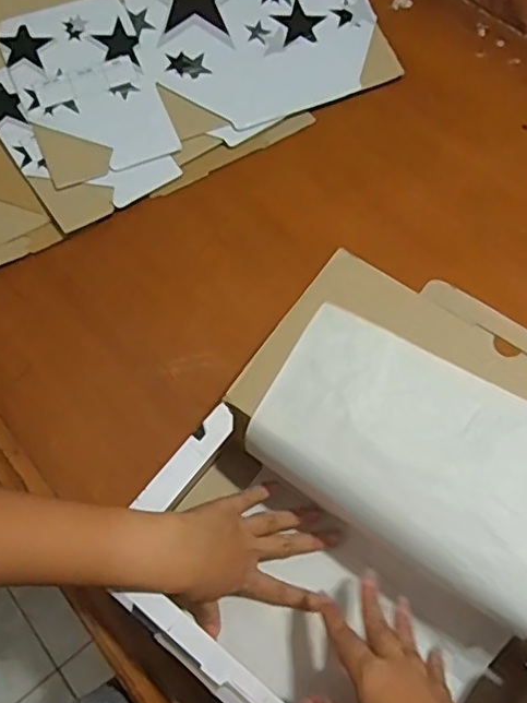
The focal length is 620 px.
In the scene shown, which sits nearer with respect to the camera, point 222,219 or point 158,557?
point 158,557

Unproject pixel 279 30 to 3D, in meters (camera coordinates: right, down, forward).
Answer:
(0.018, -0.365, 0.708)

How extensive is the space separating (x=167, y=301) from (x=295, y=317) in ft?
0.58

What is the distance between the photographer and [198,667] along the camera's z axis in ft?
1.20

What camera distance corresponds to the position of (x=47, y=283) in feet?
1.98

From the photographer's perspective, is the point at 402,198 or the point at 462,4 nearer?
the point at 402,198

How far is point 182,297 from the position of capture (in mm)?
592

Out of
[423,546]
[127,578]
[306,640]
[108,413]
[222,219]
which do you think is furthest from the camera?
[222,219]

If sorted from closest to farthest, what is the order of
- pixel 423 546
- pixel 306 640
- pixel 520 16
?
pixel 423 546, pixel 306 640, pixel 520 16

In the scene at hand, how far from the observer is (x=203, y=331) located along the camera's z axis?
581mm

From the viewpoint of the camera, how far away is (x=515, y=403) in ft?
1.36

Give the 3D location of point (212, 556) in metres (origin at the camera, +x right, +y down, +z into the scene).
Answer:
(-0.032, 0.129, 0.387)

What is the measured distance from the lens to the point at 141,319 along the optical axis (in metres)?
0.58

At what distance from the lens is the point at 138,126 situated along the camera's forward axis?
2.164 ft

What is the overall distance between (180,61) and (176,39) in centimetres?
2.6

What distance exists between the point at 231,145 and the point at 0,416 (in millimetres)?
371

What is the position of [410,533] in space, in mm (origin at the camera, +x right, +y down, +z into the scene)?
(95, 117, 402)

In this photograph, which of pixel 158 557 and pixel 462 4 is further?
pixel 462 4

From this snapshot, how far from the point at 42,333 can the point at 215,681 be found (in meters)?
0.35

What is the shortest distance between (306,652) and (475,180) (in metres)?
0.48

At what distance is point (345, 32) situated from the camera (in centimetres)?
71.7

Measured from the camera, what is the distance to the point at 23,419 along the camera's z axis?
54.6 centimetres

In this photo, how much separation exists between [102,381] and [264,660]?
0.27 m
